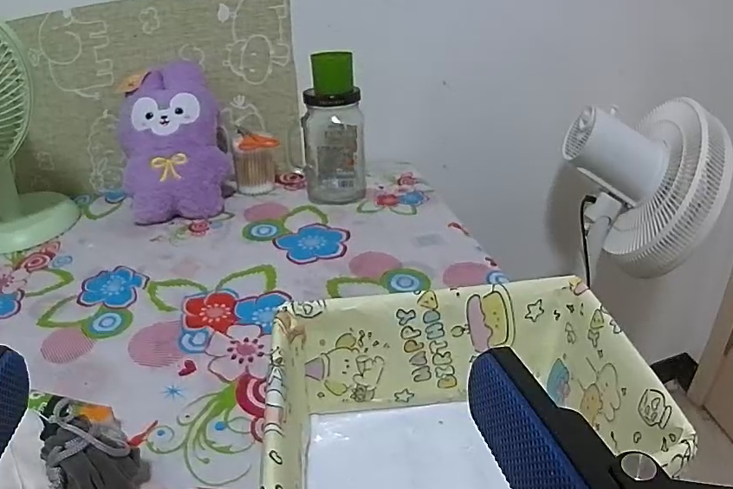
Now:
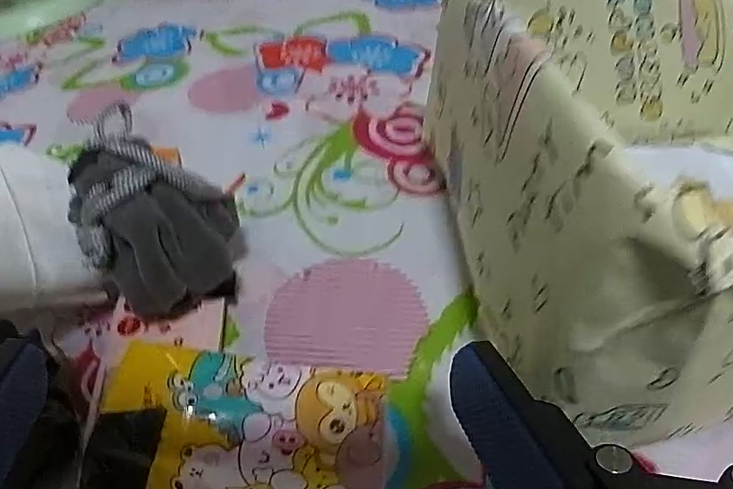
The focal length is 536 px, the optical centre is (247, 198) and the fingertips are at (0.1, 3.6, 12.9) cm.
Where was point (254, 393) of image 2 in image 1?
out of view
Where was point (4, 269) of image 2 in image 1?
[7, 487]
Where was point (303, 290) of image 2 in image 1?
out of view
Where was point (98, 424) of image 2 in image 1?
out of view
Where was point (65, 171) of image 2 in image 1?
[39, 429]
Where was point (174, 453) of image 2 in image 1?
out of view
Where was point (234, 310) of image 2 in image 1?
out of view
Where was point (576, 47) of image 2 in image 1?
[375, 352]
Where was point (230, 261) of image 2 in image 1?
[134, 487]
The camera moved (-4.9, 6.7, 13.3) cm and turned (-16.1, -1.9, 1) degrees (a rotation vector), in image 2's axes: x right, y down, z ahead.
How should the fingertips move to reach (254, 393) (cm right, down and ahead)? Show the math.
Same point in image 1: out of view, so can't triangulate
Estimated depth ≈ 12.9 cm
Right of the camera ≈ 0.2 cm
Down from the camera ≈ 4.9 cm
Offset = (right, down, depth) − fingertips = (0.2, 4.9, 12.9) − (0.1, 3.6, 12.9) = (0.1, 1.3, 0.0) cm
Between the fingers? maybe
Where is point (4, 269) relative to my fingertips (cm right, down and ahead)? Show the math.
Same point in image 1: (7, 487)
Lens distortion: too large to triangulate
Estimated depth ≈ 15.9 cm
Right of the camera ≈ -7.8 cm
Down from the camera ≈ 2.3 cm
Offset = (right, down, depth) − fingertips = (-7.8, 2.3, 15.9) − (0.1, 3.6, 12.9) = (-7.9, -1.3, 3.0) cm
Between the fingers? no
